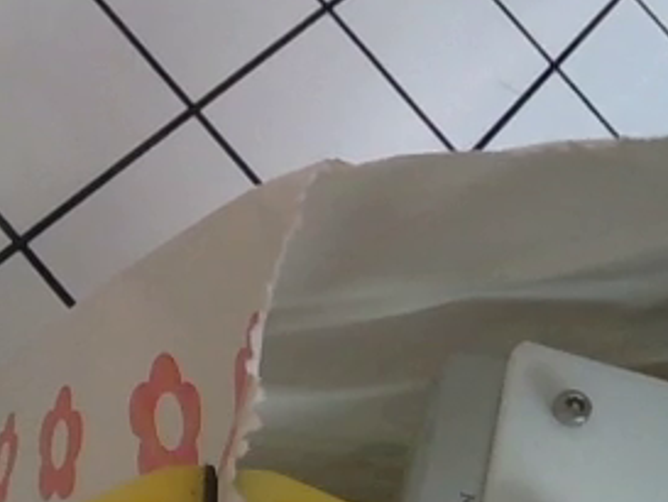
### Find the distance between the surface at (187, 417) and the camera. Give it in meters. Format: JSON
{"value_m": 0.105}

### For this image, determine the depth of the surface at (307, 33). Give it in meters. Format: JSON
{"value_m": 0.454}

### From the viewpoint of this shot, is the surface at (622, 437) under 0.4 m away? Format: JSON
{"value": true}

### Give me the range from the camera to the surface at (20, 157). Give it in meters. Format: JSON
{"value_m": 0.358}

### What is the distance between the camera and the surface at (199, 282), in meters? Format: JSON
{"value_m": 0.113}

